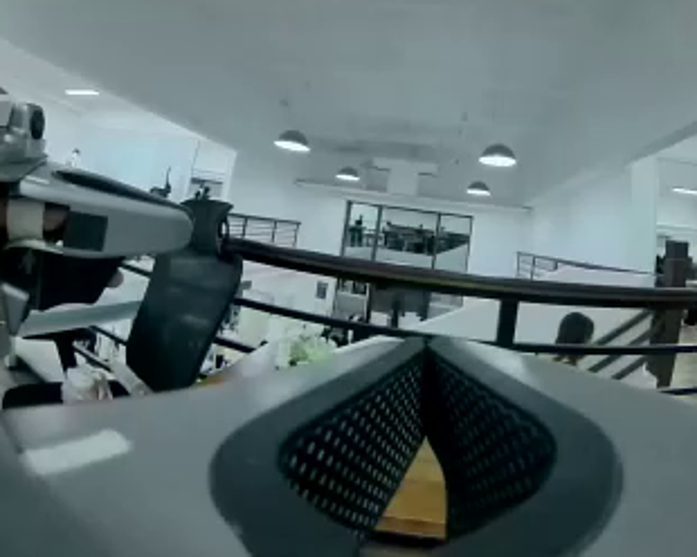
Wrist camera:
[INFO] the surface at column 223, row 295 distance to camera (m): 1.0
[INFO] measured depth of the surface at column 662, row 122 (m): 1.8
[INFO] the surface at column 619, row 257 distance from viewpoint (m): 3.1
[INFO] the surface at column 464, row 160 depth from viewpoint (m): 5.6
